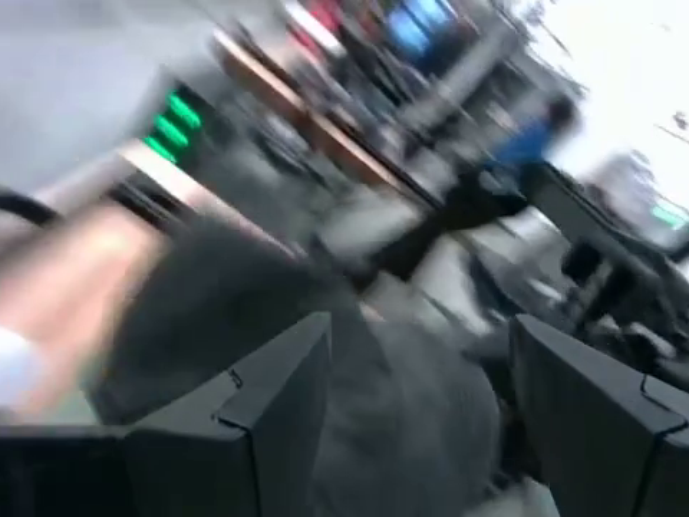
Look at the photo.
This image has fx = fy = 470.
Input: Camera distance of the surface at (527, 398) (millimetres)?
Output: It's about 92 mm away.
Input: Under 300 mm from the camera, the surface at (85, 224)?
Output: No.
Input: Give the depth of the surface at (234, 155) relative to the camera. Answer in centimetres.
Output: Somewhere near 266.6 cm.
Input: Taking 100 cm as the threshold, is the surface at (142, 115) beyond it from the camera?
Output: Yes.
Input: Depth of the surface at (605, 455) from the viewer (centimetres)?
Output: About 6.6 cm from the camera.
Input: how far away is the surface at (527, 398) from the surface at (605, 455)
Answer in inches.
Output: Estimated: 1.0 in.
